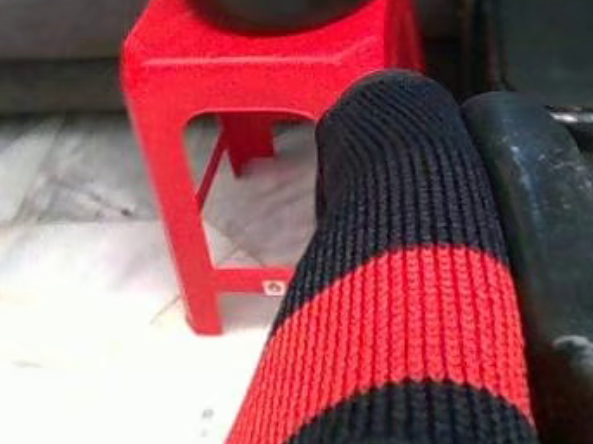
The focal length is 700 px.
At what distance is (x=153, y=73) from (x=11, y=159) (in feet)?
2.36

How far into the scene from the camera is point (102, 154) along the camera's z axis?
1.28 meters

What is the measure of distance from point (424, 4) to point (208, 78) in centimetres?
36.2

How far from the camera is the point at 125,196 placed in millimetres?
1205

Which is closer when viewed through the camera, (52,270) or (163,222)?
(163,222)

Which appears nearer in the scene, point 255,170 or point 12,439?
point 12,439

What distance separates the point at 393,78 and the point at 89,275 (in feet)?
3.53

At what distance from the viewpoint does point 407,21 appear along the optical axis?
78.8 centimetres

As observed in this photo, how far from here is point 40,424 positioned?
0.96 metres

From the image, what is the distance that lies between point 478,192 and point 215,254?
1032 millimetres

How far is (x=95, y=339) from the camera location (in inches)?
40.52

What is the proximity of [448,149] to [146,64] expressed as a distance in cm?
67.3

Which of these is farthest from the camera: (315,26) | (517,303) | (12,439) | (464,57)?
(12,439)

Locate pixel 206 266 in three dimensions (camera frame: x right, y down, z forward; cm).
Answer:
(-11.1, 5.4, 90.1)

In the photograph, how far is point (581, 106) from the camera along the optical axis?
601 mm

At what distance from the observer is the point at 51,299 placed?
3.579 ft

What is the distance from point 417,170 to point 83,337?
1.03 metres

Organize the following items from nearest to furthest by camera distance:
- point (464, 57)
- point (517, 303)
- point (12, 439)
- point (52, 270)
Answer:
point (517, 303) → point (464, 57) → point (12, 439) → point (52, 270)

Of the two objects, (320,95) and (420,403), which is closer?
(420,403)

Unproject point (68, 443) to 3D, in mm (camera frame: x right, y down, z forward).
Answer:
(-285, 275, 941)

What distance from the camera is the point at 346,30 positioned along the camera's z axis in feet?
2.20

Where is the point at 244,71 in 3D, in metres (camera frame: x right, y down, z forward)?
(-0.051, -0.149, 0.685)

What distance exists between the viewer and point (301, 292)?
67 millimetres
